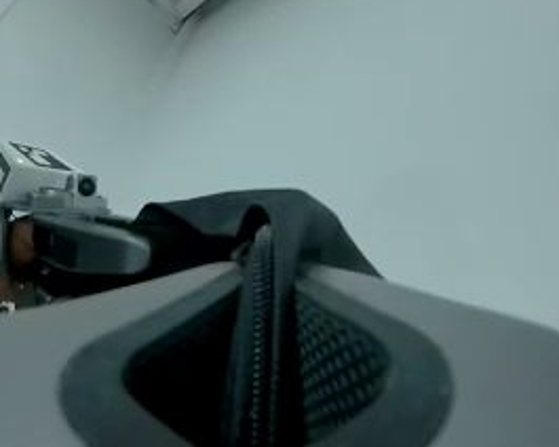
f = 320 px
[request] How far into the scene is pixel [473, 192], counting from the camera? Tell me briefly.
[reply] The z-distance from the camera to pixel [473, 192] is 38.0 cm.
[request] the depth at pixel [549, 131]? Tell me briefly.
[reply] In this image, the depth of pixel [549, 131] is roughly 32.2 cm.
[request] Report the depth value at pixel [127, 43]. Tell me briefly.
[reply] The distance between the lens and pixel [127, 43] is 155.7 cm.
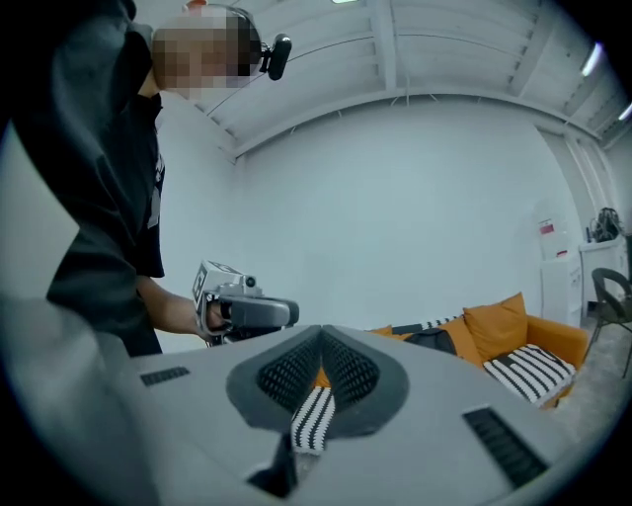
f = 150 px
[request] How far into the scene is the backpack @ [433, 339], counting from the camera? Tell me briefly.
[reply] The z-distance from the camera to the backpack @ [433, 339] is 55.2 cm.
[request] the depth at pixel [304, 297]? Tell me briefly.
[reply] In this image, the depth of pixel [304, 297] is roughly 117.3 cm.
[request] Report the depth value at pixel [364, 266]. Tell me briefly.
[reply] The distance between the lens and pixel [364, 266] is 105.1 cm.
